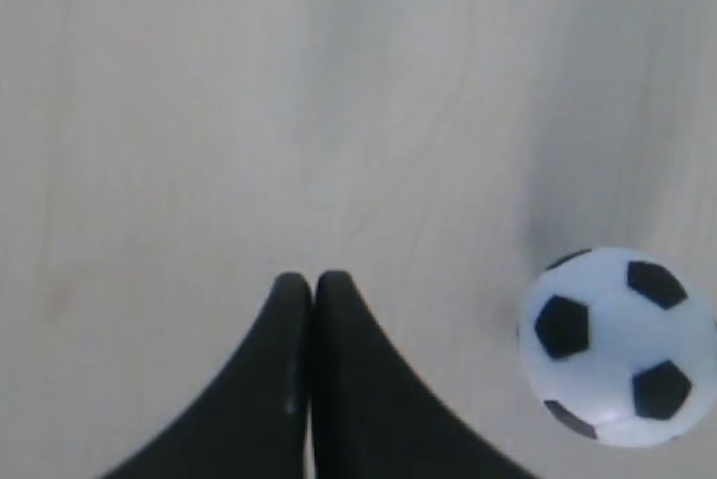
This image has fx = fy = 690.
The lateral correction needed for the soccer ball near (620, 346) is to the right.
